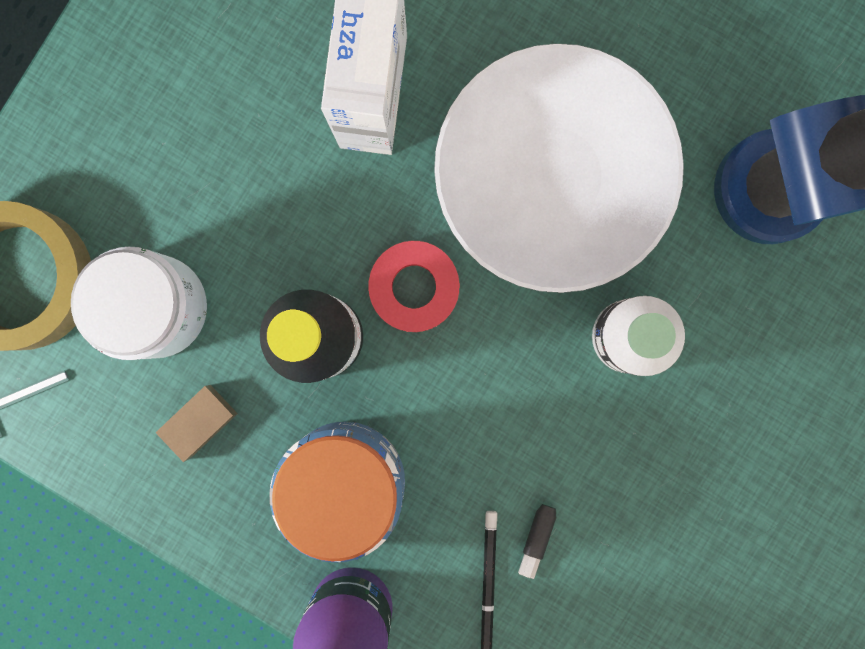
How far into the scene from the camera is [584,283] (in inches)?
40.71

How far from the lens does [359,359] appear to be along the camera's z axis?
1.084 metres

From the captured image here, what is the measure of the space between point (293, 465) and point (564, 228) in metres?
0.275

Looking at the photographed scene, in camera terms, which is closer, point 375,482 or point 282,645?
point 375,482

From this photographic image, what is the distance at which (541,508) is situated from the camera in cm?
107.1

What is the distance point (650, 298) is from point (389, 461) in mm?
207

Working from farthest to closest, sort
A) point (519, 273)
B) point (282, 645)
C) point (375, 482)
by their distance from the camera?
point (282, 645), point (519, 273), point (375, 482)

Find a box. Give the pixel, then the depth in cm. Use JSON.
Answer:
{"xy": [365, 73], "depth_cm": 90.0}

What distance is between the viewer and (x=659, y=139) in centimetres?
104.8

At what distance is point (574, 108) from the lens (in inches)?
42.40

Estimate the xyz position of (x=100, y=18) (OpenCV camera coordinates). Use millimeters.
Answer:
(-244, -225, 1086)

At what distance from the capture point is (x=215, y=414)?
1056mm

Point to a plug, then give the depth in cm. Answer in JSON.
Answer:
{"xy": [538, 540], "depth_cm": 106.8}

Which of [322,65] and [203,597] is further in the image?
[203,597]

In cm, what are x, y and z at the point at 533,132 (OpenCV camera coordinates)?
(7.4, -14.1, 108.2)

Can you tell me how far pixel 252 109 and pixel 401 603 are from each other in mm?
378

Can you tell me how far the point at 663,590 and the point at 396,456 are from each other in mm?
224

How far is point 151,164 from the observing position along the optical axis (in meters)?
1.085

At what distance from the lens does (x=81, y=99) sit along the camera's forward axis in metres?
1.086
